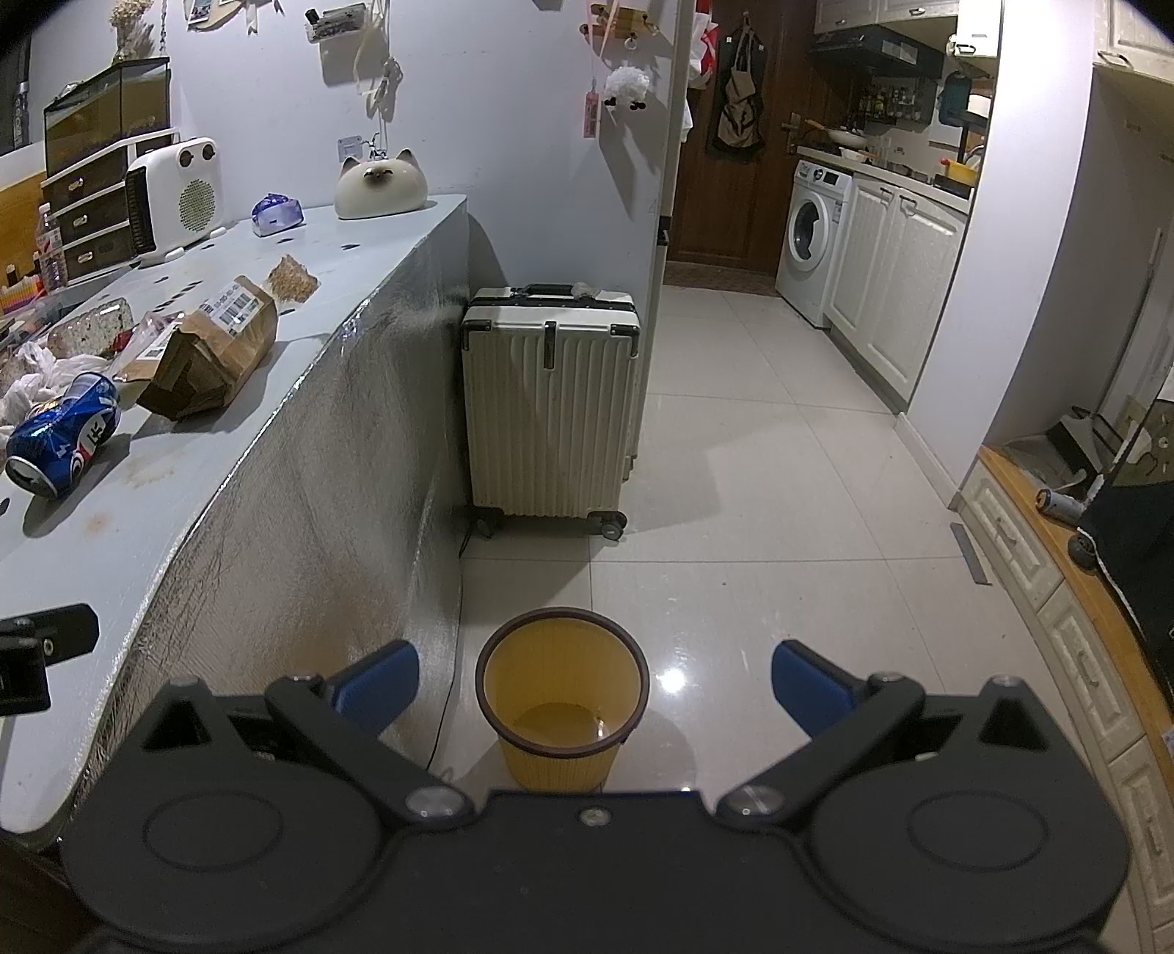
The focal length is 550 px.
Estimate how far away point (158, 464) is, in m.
0.280
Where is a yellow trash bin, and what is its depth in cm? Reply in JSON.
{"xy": [560, 677], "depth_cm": 92.0}
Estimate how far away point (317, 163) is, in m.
0.895
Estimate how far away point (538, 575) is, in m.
1.229
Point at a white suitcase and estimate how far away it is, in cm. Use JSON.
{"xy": [548, 359], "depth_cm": 101.5}
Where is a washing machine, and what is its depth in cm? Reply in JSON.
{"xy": [821, 194], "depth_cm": 226.5}
